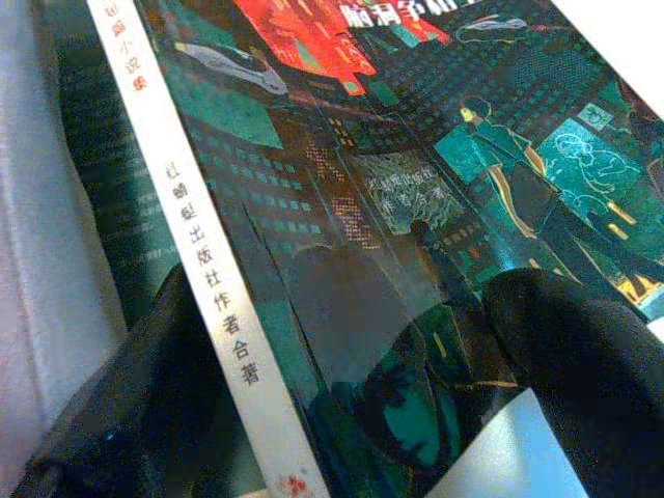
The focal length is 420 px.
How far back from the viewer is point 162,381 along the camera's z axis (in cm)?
6.0

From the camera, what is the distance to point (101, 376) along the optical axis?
0.061 m

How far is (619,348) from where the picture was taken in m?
0.063

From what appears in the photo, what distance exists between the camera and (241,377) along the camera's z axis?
0.208 ft

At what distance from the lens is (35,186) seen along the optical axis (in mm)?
80

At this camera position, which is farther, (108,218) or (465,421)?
(108,218)

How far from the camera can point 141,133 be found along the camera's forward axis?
6.9cm

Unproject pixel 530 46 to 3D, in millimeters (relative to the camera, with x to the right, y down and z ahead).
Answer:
(68, -72, 147)

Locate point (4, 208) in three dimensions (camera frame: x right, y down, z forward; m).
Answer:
(-0.058, -0.007, 0.073)

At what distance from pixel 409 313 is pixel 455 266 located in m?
0.024

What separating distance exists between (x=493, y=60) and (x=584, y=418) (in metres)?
0.120

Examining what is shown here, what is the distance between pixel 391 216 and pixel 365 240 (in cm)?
1.4

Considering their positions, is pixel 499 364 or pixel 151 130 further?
pixel 499 364

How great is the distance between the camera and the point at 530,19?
15.3 centimetres

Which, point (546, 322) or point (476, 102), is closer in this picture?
point (546, 322)

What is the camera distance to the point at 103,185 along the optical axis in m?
0.113

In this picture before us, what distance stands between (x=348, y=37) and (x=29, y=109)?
0.094m
